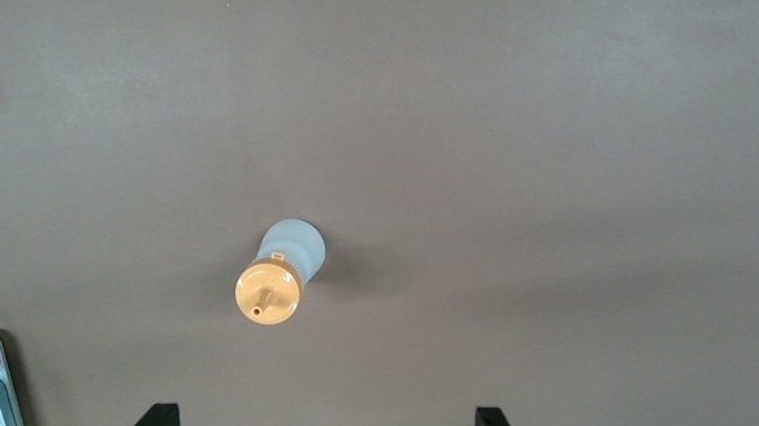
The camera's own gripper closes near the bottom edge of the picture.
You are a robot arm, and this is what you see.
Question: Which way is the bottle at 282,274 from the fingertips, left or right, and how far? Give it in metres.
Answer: Something like 0.052 metres to the left.

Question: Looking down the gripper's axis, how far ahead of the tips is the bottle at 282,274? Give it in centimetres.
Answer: Approx. 24.1 centimetres.

